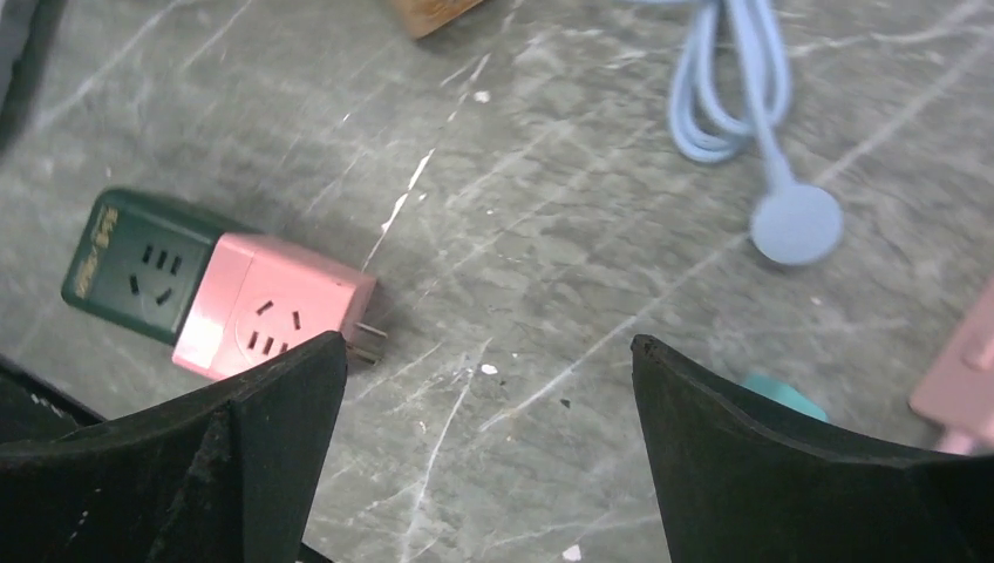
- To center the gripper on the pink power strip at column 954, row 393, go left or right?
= right
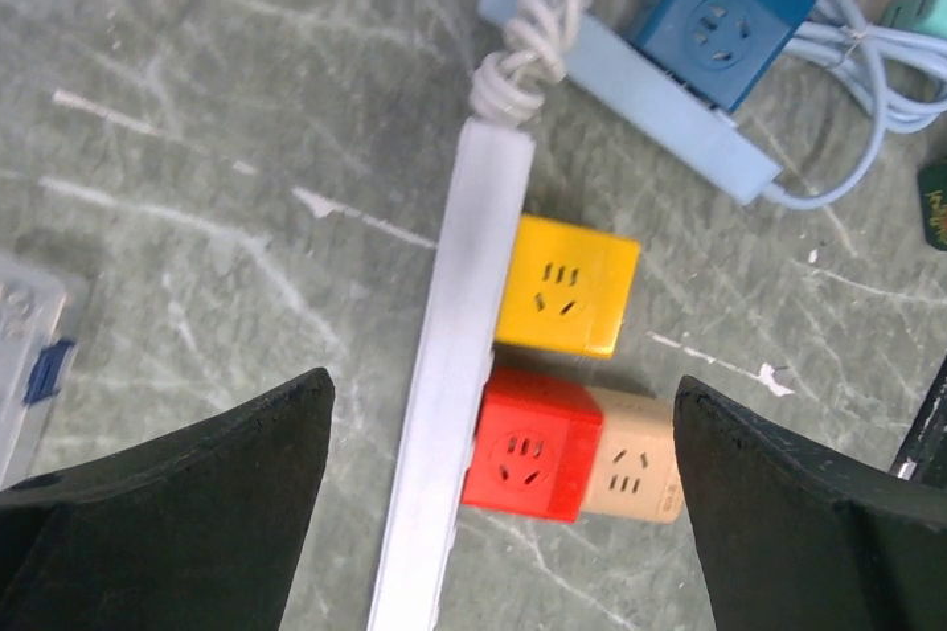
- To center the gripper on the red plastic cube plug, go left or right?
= right
